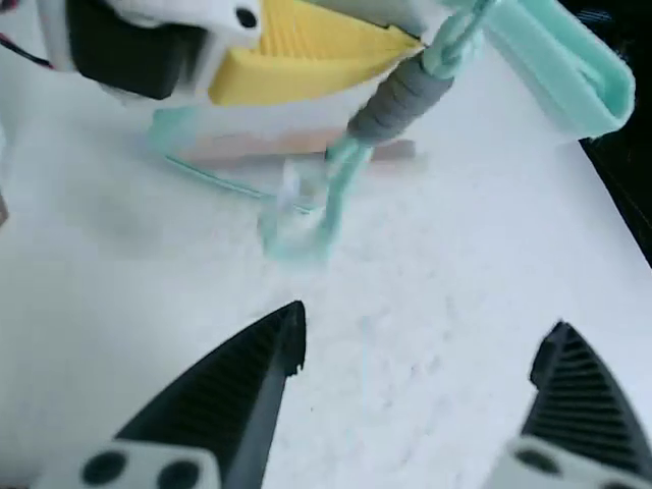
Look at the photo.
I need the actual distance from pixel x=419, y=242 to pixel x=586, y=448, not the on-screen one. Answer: 29 cm
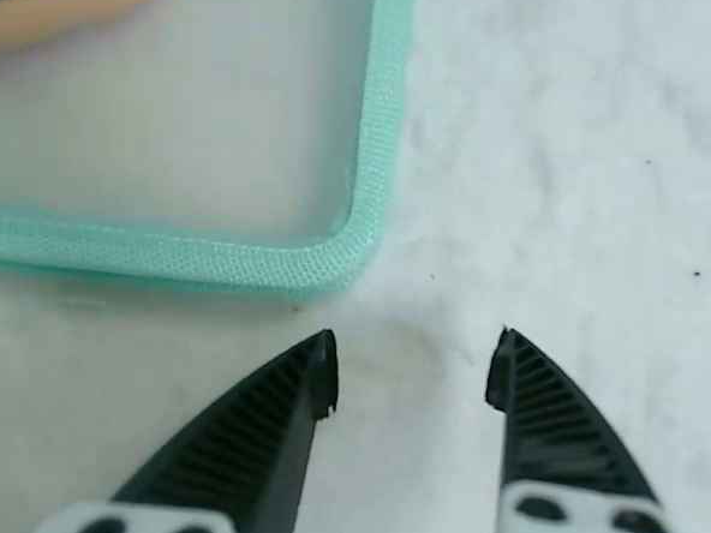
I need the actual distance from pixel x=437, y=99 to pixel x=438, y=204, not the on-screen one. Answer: 3 cm
